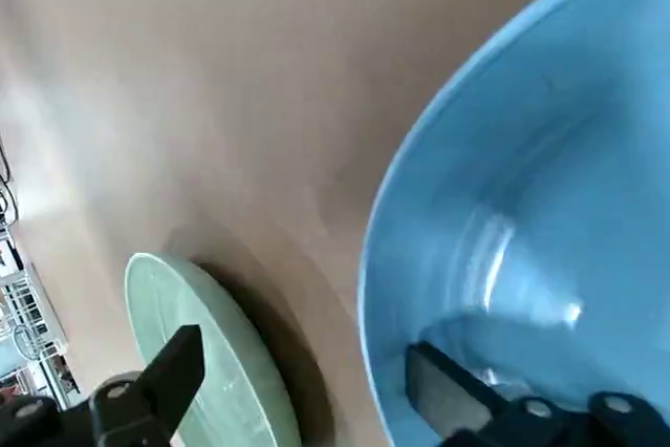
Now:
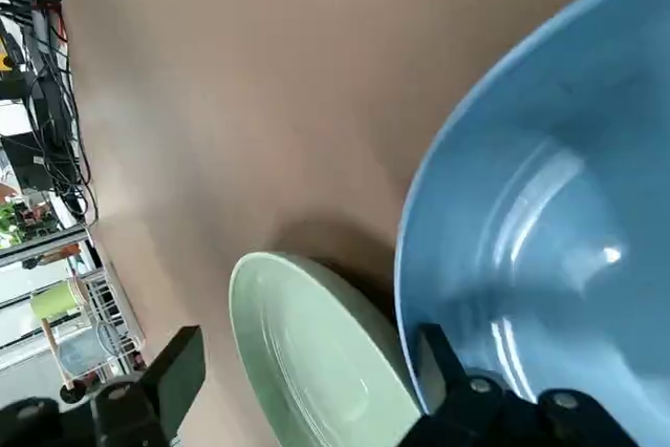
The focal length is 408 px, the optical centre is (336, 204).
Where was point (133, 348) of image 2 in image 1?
[55, 352]
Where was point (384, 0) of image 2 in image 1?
[224, 61]
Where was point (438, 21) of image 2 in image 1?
[256, 83]
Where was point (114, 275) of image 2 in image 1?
[36, 277]
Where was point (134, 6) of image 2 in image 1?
[46, 22]
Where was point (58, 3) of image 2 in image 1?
out of view
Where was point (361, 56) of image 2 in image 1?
[213, 99]
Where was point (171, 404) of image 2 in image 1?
on the gripper
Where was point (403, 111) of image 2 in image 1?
[242, 145]
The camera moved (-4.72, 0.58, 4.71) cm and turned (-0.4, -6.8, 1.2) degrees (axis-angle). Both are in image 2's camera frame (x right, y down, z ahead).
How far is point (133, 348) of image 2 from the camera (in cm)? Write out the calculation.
In image 1: (55, 352)
Lens distortion: small
With the camera's turn undone = (55, 352) rotated by (0.4, 6.8, -1.2) degrees = (125, 344)
Shift in x = 125 - 133 = -8 px, too small to triangulate
Depth: about 99.0 cm
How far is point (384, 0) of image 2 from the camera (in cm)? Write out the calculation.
In image 1: (224, 61)
Lens distortion: small
With the camera's turn undone = (224, 61) rotated by (0.4, 6.8, -1.2) degrees = (272, 63)
Shift in x = 272 - 384 = -112 px
Pixels from centre = 272 - 336 = -64 px
Depth = (focal length * move right - pixels from centre * move ahead) / shift = (408 * (-4.72) - (-64) * 4.71) / (-112) = (-1925.76 - (-301.44)) / (-112) = -1624.32 / (-112) = 14.5 cm
